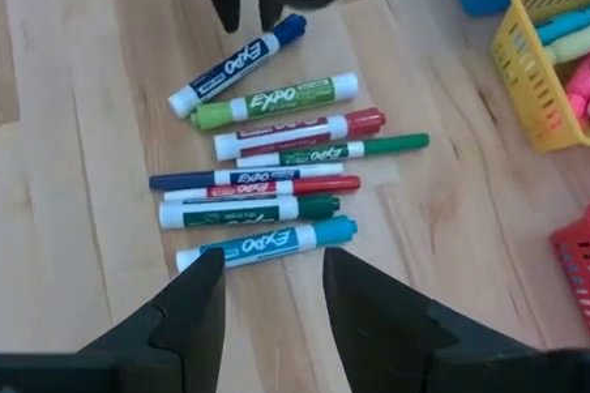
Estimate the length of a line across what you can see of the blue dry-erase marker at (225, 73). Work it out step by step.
Actual size ≈ 12.3 cm
Endpoints: (172, 110), (305, 19)
Size in the image = √((305 - 172)² + (110 - 19)²) = 161 px
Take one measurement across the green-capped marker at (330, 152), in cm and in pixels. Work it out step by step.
Actual size ≈ 13.5 cm
Endpoints: (238, 165), (428, 139)
Size in the image = √((428 - 238)² + (165 - 139)²) = 192 px
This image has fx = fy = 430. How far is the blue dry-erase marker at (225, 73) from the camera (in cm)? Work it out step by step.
Depth = focal length × actual size / size in the image = 430 × 12.3 / 161 = 32.9 cm
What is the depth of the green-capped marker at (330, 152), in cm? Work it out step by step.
Depth = focal length × actual size / size in the image = 430 × 13.5 / 192 = 30.2 cm
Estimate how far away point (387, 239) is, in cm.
29.2
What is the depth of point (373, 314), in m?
0.07
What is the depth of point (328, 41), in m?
0.33
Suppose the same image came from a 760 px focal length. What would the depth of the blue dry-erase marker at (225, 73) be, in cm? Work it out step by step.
Depth = focal length × actual size / size in the image = 760 × 12.3 / 161 = 58.1 cm
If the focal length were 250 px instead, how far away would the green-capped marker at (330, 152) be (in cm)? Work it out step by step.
Depth = focal length × actual size / size in the image = 250 × 13.5 / 192 = 17.6 cm
